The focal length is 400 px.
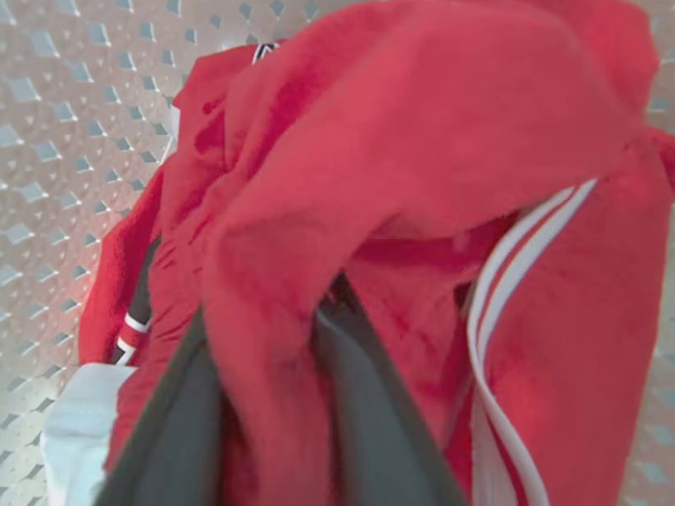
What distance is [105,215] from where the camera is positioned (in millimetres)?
124

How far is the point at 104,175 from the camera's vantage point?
11.7cm

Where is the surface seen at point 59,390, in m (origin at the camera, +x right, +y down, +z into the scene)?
(-0.096, 0.049, 0.127)

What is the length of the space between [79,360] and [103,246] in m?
0.04

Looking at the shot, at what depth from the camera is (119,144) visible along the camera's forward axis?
0.12 meters

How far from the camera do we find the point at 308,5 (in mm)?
133

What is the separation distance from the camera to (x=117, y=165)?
122 millimetres

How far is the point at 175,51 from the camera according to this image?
0.398 ft

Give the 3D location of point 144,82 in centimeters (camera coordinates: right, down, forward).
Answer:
(-6.1, -5.5, 11.7)

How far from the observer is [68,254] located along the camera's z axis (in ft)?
0.37

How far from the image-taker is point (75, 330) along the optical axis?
0.13 metres

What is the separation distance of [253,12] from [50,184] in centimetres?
8.7

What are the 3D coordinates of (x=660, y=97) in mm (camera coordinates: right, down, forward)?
(103, -50, 139)

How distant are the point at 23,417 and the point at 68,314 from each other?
1.35 inches

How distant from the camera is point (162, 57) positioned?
11.8cm

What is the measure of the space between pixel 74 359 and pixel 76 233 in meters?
0.05
